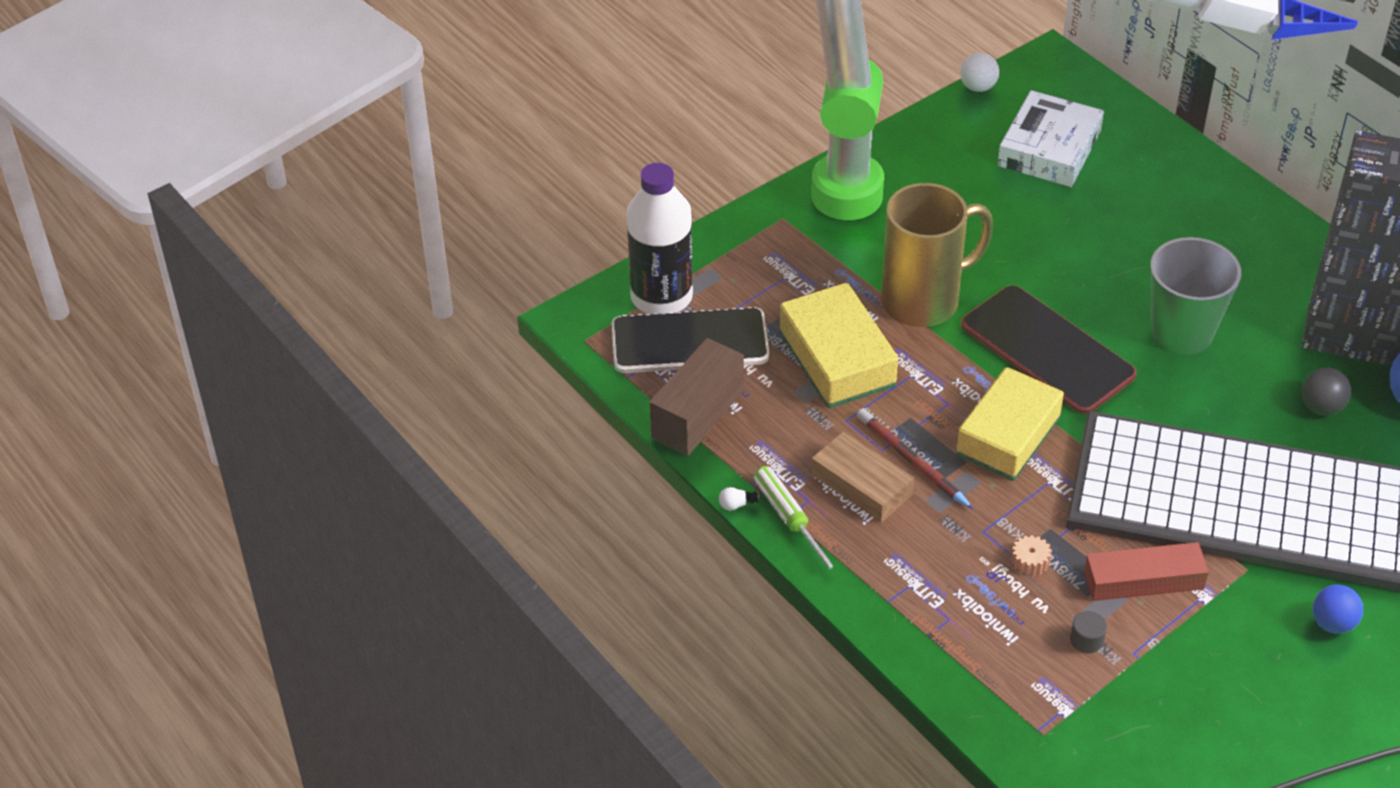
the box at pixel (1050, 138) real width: 0.08 meters.
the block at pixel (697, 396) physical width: 0.06 meters.
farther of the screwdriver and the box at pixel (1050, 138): The box.
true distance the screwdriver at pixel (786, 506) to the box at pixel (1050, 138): 0.54 meters.
